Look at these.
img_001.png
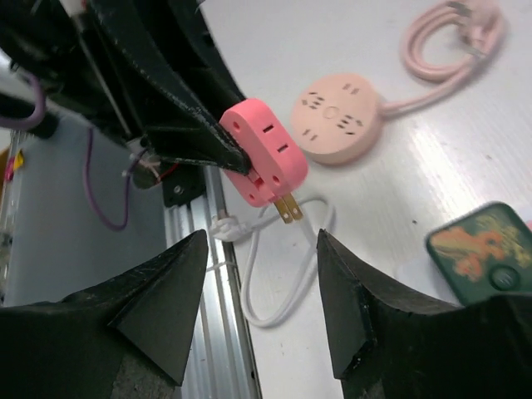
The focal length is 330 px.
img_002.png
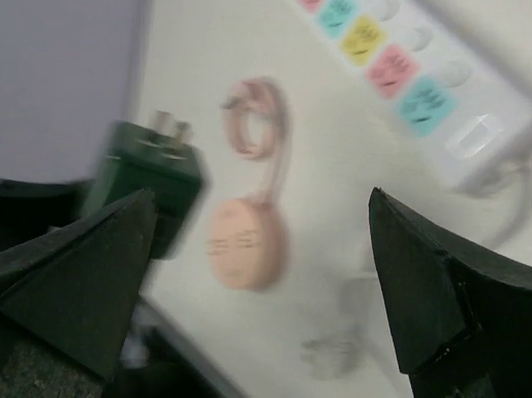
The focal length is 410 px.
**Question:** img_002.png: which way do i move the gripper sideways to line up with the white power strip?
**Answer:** right

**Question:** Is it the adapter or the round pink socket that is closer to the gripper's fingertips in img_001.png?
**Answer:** the adapter

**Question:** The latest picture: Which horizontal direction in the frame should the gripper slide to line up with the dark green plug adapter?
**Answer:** left

